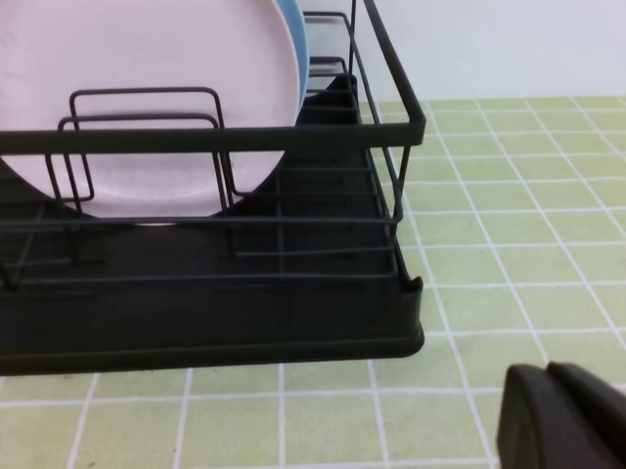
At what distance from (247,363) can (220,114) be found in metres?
0.150

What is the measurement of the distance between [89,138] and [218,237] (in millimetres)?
125

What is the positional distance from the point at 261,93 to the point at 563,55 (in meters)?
0.344

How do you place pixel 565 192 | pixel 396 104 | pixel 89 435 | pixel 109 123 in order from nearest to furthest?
pixel 89 435 < pixel 109 123 < pixel 565 192 < pixel 396 104

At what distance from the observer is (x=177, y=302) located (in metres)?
0.335

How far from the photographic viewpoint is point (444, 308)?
356 mm

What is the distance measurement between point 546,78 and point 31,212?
1.533ft

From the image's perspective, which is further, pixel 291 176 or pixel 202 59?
pixel 291 176

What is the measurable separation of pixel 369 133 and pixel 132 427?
0.179 meters

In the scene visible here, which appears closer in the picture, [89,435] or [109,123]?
[89,435]

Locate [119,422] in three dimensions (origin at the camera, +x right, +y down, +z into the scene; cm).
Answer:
(-8.8, 8.3, 29.1)

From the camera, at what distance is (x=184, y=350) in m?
0.314

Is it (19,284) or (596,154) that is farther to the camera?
(596,154)

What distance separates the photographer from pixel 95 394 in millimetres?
304

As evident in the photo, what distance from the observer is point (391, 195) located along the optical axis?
0.435 meters

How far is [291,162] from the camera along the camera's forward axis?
1.452 ft

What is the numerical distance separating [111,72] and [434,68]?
33.0 cm

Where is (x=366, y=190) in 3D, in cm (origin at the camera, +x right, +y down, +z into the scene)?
(4.6, -4.4, 42.2)

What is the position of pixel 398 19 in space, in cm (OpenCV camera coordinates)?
(8.6, -20.7, 53.2)

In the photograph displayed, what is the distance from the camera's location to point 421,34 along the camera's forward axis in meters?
0.541

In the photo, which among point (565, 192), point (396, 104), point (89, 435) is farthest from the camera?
point (396, 104)

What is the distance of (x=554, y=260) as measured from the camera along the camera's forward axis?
1.292 ft

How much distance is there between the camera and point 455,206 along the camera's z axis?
0.440 metres
